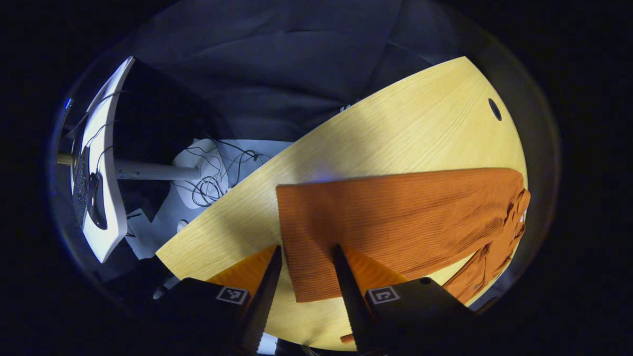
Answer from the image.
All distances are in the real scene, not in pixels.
<question>How far are the point at [309, 52] and the point at [245, 235] from each other?</question>
<answer>56.2 centimetres</answer>
<question>How far are the point at [227, 113] and the point at [335, 152] from each other?</question>
<answer>83.5 centimetres</answer>
<question>How far are the point at [321, 253] and the point at [186, 171] from each other?</question>
<answer>87.7 centimetres</answer>
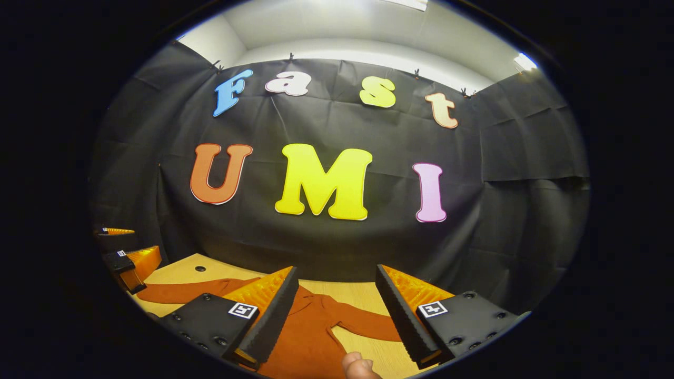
<question>How far are the point at [314, 256] and the point at [300, 94] from each other?</question>
<answer>86.2 centimetres</answer>
<question>How far are the point at [449, 260] and the point at [433, 100] from each other?</question>
<answer>107.9 centimetres</answer>
<question>How far are the point at [285, 142] and the point at [416, 112] from each other?</question>
<answer>71.3 centimetres</answer>
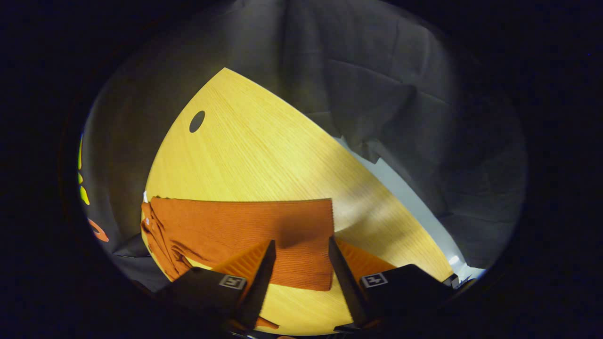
<question>How far are the point at [298, 122] and the point at [338, 119] from each other?</question>
<answer>55.9 centimetres</answer>
<question>How far are the point at [188, 174] and the point at [305, 233] from each other?</question>
<answer>23.5 centimetres</answer>
<question>How far are the point at [275, 146] and the point at [199, 123] from each other?</question>
<answer>20.9 centimetres</answer>
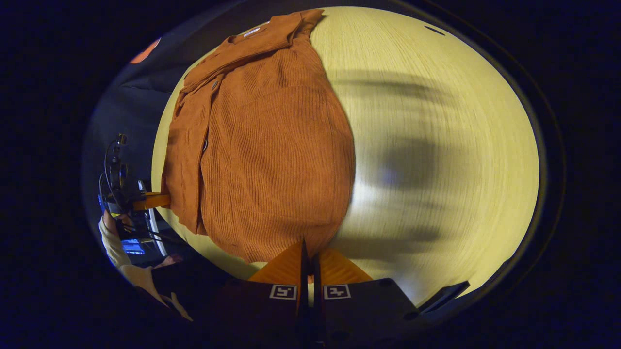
<question>How far are the point at [323, 65] and the point at [372, 205] from each other?</question>
<answer>18.3 centimetres</answer>
<question>How far are the point at [278, 282] and the point at [416, 80] from each other?</question>
<answer>22.7 centimetres</answer>
<question>How far are the point at [250, 145] and the point at [369, 187] from each other?</question>
<answer>12.9 centimetres</answer>
